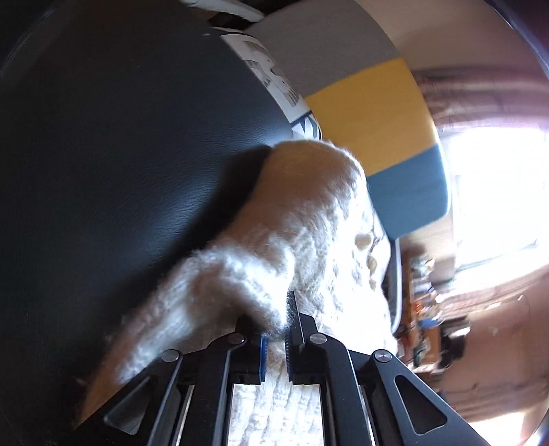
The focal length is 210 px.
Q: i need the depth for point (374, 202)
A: Depth: 79.7 centimeters.
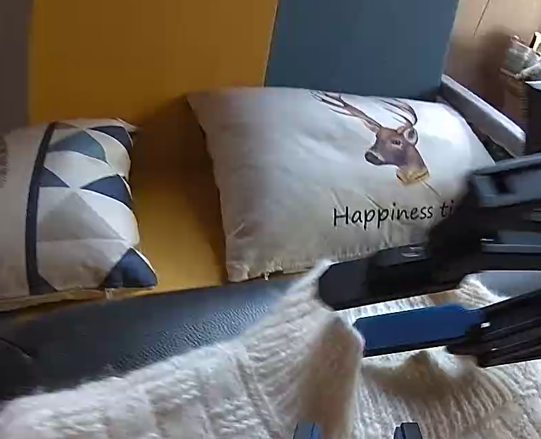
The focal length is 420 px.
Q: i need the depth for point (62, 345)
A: Depth: 18.0 centimeters.
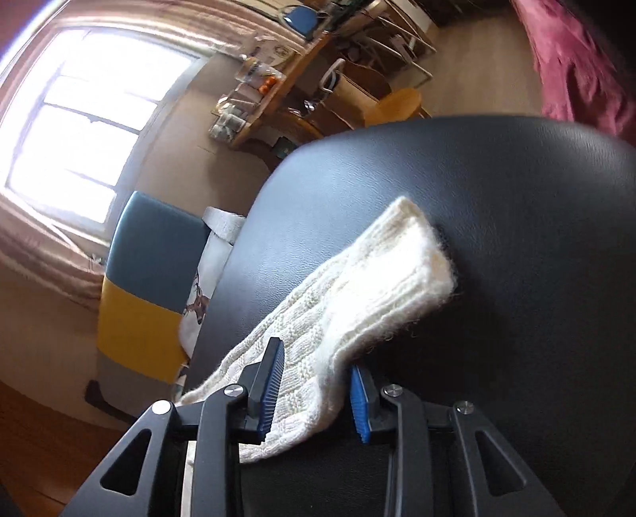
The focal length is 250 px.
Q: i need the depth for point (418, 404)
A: Depth: 7.0 centimeters.
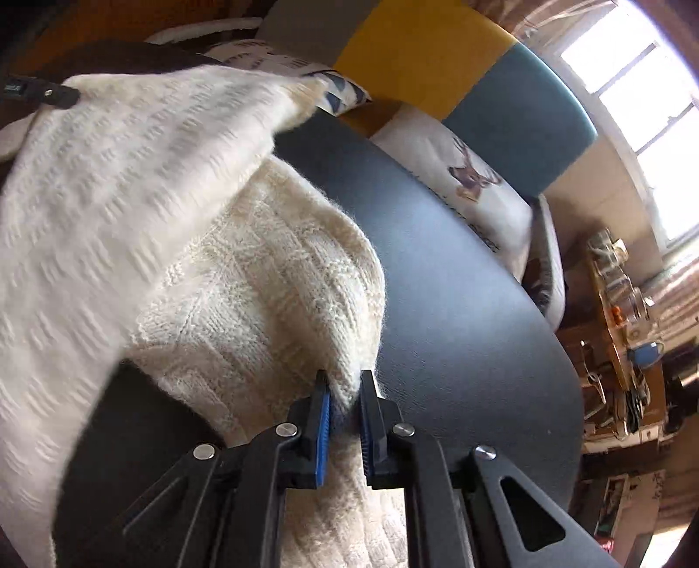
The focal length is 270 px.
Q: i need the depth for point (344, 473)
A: Depth: 10.1 centimeters.
